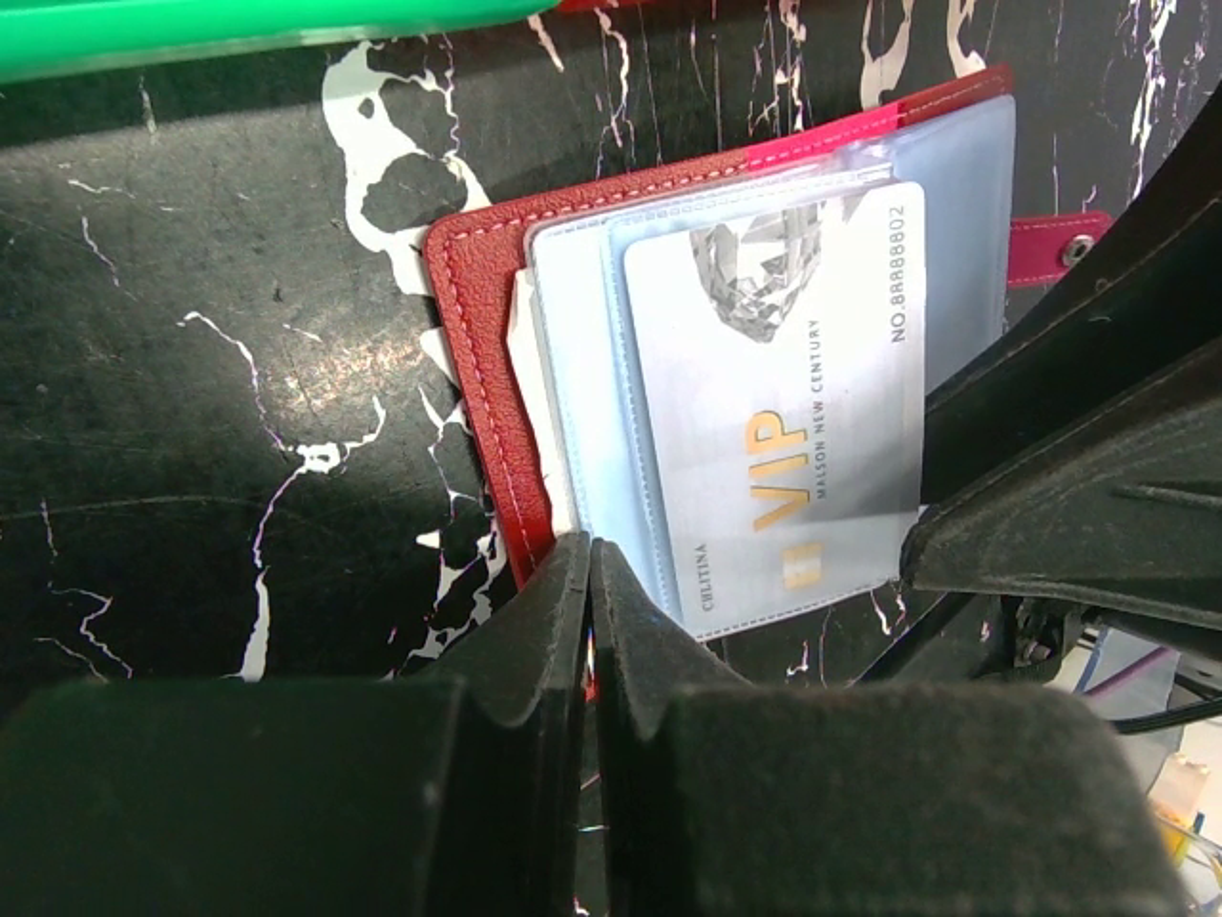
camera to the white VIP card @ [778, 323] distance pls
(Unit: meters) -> 0.132 meters
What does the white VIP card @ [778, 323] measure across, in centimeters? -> 5.4 centimeters
